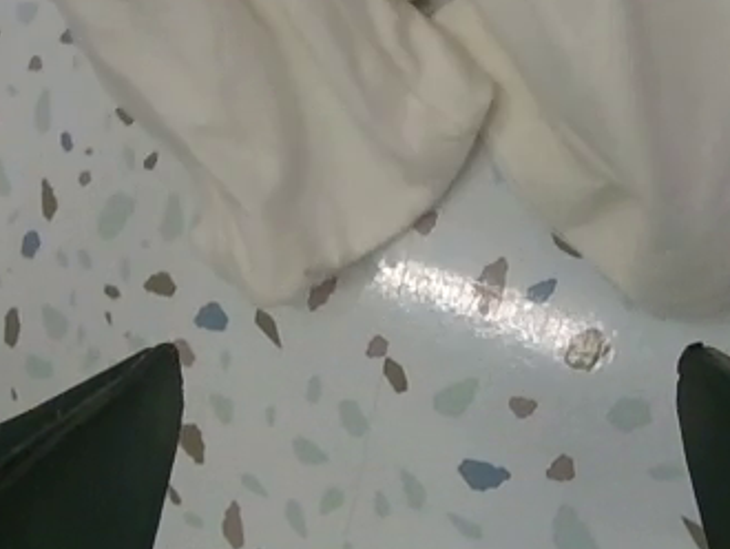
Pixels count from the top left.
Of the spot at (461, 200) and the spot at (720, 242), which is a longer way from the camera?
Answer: the spot at (461, 200)
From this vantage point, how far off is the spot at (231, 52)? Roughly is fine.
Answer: 29 centimeters
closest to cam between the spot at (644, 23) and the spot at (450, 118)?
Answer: the spot at (644, 23)
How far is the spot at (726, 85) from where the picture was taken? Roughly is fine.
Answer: 25 centimeters
